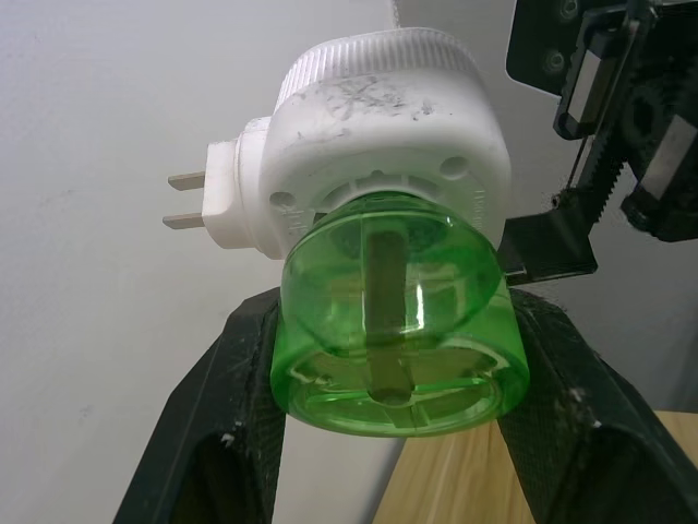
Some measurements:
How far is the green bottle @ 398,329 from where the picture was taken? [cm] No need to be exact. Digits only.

6

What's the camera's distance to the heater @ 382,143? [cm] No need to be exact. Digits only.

7

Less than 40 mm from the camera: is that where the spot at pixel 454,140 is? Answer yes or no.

No.

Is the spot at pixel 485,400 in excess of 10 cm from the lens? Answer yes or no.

No.

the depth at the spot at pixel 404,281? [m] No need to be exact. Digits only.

0.07

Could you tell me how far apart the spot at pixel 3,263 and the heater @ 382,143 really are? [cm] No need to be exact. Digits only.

19

